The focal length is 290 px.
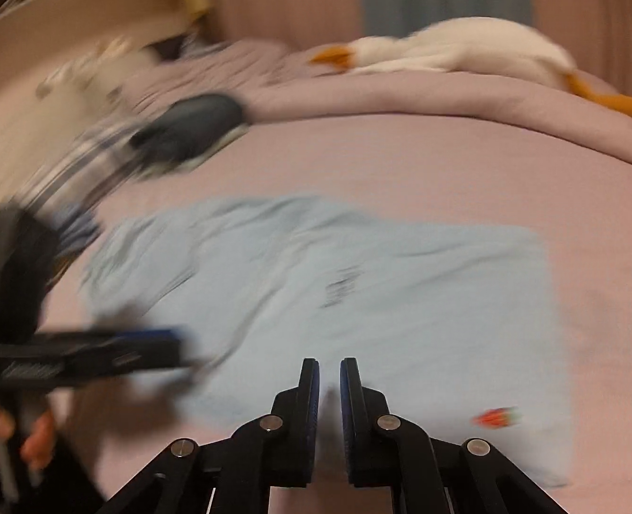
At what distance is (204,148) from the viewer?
1.573 ft

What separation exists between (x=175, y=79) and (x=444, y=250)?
93.3 centimetres

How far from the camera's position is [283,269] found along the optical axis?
0.742 feet

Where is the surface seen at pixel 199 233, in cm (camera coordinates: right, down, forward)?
(-12.5, -2.7, 29.5)

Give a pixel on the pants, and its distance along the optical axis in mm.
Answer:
[380, 298], 187 mm

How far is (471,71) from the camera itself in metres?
0.476

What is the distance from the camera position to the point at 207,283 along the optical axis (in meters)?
0.236

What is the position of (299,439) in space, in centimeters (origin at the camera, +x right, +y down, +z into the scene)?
(-0.5, 5.1, 7.0)

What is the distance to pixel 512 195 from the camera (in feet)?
0.783

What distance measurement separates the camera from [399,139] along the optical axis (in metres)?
0.375

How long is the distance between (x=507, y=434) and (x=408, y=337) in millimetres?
83

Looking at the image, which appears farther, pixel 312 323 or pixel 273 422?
pixel 312 323

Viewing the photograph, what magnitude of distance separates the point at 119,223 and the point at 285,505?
0.451m

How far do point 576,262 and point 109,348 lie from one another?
12.28 inches

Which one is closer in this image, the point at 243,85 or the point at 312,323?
the point at 312,323

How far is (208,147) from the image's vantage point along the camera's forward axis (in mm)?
493

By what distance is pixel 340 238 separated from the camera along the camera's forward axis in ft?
0.781

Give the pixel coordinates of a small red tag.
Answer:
(496, 418)

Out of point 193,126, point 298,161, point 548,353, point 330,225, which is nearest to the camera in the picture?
point 548,353
